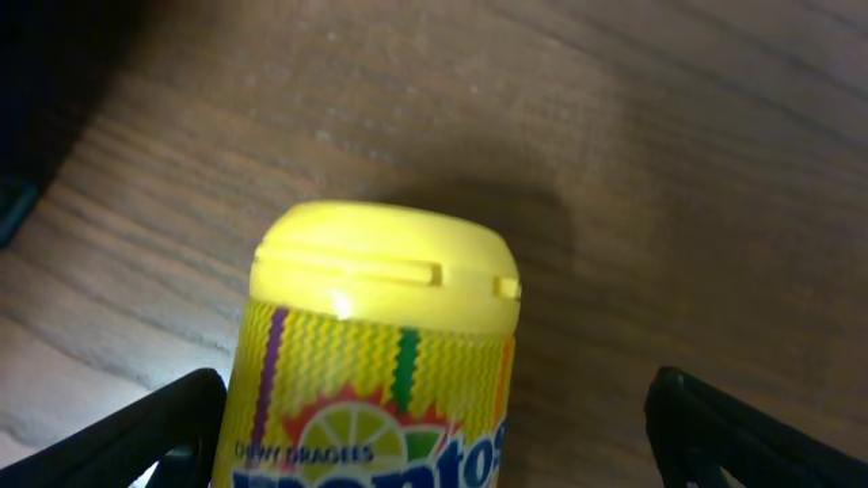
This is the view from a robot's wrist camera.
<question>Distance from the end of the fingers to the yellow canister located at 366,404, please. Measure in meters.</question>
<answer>0.030 m</answer>
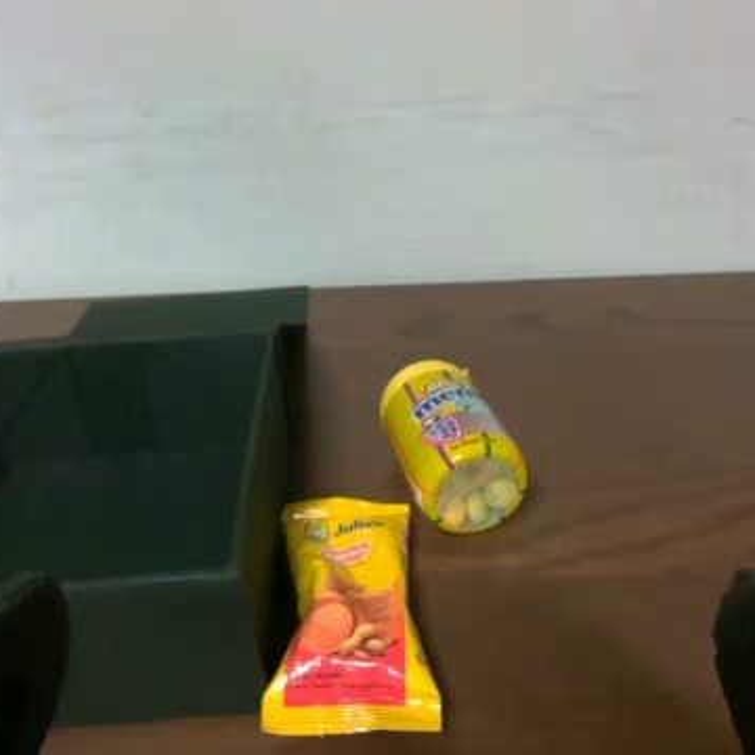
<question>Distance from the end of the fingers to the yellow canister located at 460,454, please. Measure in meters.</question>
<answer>0.220 m</answer>
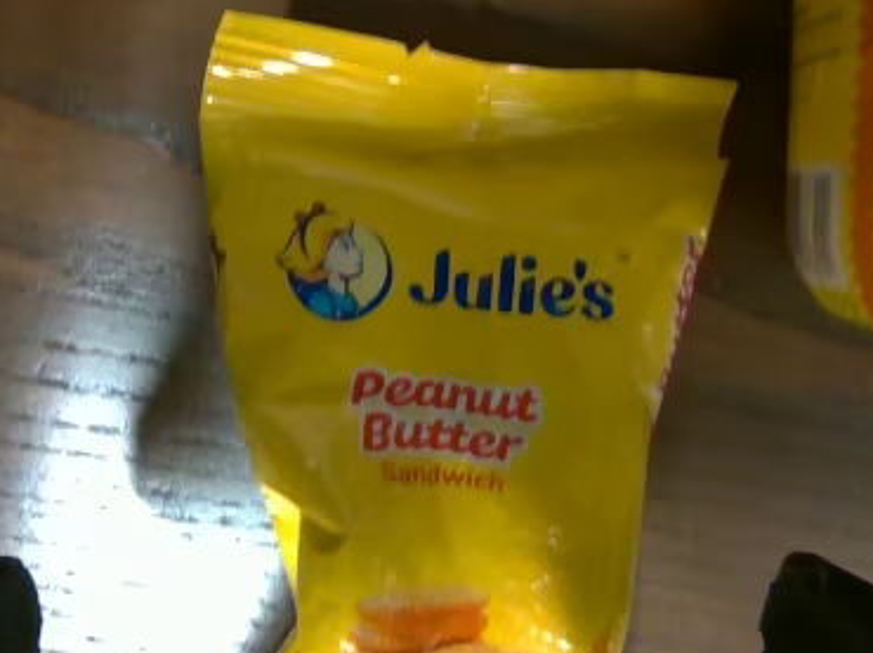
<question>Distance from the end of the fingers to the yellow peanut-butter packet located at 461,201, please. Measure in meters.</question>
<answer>0.051 m</answer>
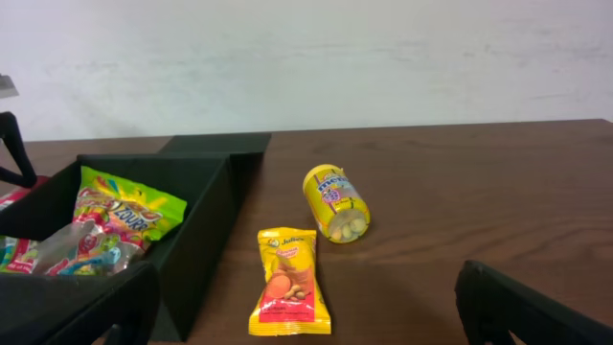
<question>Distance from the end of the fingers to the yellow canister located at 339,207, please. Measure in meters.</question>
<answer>0.219 m</answer>
